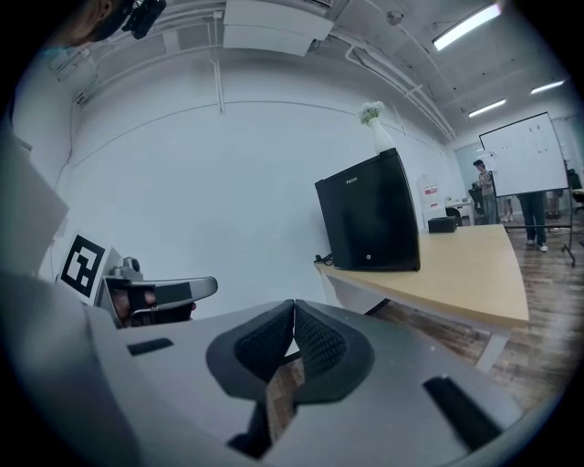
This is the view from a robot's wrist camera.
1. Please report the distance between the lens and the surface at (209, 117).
76.4 centimetres
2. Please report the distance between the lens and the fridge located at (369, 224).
54.7 centimetres
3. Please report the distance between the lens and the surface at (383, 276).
51.3 centimetres
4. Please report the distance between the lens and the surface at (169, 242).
67.9 centimetres
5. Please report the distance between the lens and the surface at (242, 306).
80.6 centimetres
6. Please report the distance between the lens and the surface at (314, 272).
97.9 centimetres
